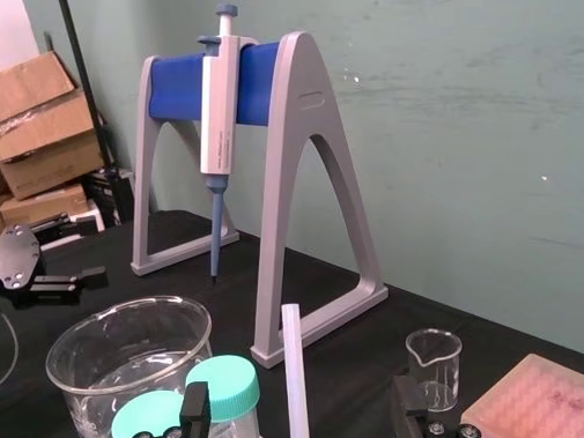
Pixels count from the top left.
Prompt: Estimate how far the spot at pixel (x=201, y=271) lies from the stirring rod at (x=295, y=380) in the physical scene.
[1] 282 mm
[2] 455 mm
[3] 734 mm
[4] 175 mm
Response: [2] 455 mm

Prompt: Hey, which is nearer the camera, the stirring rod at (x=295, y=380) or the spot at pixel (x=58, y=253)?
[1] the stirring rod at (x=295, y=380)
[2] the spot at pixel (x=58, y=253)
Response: [1] the stirring rod at (x=295, y=380)

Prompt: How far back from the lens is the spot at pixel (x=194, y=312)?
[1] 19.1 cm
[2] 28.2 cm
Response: [2] 28.2 cm

